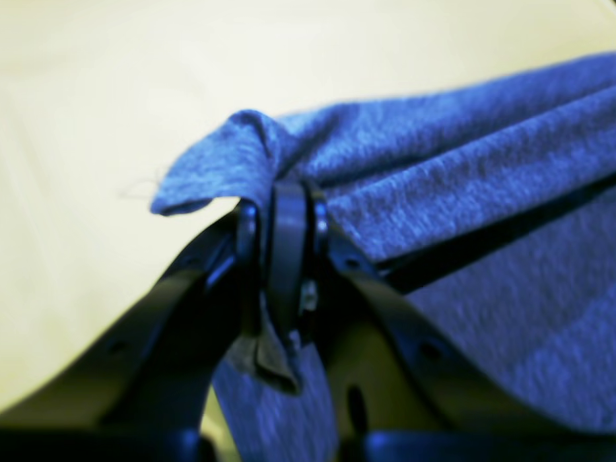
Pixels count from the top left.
(1) Estimate the camera's range to point (117, 207). Measure in millimetres. No need to be exact.
Solution: Roughly 190 millimeters from the viewpoint.
(2) What's the z-distance of point (290, 277) from the camera (millimetres)? No need to be exact.
Solution: The camera is 96 millimeters from point (290, 277).
(3) Point (148, 180) — depth (millimetres)? No need to be exact.
Solution: I'd say 202 millimeters.
(4) the depth at point (59, 87) (millimetres)? No need to be exact.
Solution: Around 218 millimeters.
(5) Of point (269, 22) and point (186, 225), is the latter farther from the camera?
Solution: no
(6) camera to point (309, 43) distance pls
Measure in millimetres. No need to be exact.
Solution: Around 275 millimeters.
(7) So how far is point (59, 87) from point (186, 225) (millimetres)? No need to be exact.
Solution: Estimated: 130 millimeters.
